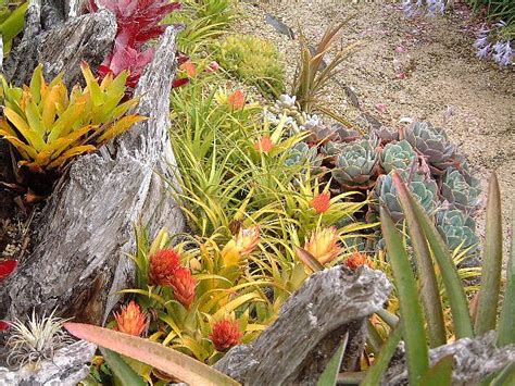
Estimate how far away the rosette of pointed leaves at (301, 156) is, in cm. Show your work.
Edges: (288, 154), (322, 161)
True span ≈ 17.4 cm
Apparent span = √((322 - 288)² + (161 - 154)²) = 35 px
Focal length ≈ 650 px
Distance = focal length × true span / apparent span = 650 × 17.4 / 35 = 323.1 cm
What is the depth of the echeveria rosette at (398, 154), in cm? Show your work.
Edges: (380, 157), (416, 157)
True span ≈ 18.4 cm
Apparent span = 416 - 380 = 36 px
Distance = focal length × true span / apparent span = 650 × 18.4 / 36 = 332.2 cm
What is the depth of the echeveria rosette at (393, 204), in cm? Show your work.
Edges: (374, 198), (436, 198)
True span ≈ 29.1 cm
Apparent span = 436 - 374 = 62 px
Distance = focal length × true span / apparent span = 650 × 29.1 / 62 = 305.1 cm
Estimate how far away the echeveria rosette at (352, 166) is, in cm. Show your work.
Edges: (359, 140), (359, 187)
True span ≈ 23.8 cm
Apparent span = 187 - 140 = 47 px
Distance = focal length × true span / apparent span = 650 × 23.8 / 47 = 329.1 cm
